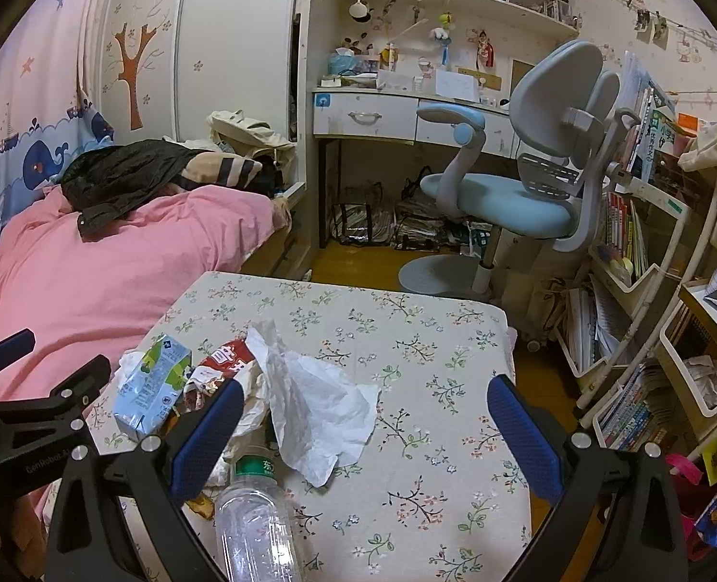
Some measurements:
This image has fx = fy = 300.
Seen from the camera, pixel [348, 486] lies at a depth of 9.0 in.
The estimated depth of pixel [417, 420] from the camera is 11.4 in.
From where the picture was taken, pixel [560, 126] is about 17.2 in away.
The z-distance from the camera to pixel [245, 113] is 39.7 in.
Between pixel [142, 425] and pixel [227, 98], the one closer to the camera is pixel [142, 425].
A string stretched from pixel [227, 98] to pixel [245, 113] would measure 5.0 in.
